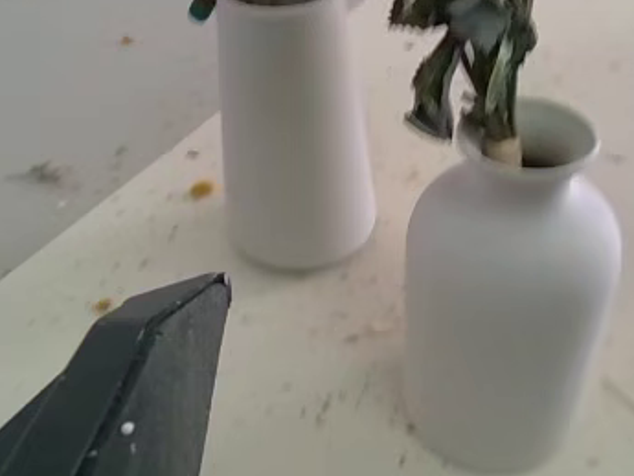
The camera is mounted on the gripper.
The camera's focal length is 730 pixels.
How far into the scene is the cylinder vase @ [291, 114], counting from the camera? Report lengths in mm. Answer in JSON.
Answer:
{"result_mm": 328}
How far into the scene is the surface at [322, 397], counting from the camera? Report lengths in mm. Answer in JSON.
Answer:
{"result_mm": 324}
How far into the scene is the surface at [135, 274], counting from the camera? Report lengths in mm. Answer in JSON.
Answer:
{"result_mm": 393}
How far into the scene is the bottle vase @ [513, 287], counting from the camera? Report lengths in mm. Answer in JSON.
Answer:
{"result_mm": 230}
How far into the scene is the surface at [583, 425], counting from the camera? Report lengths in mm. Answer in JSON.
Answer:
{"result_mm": 302}
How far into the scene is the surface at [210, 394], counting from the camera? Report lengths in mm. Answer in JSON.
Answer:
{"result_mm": 98}
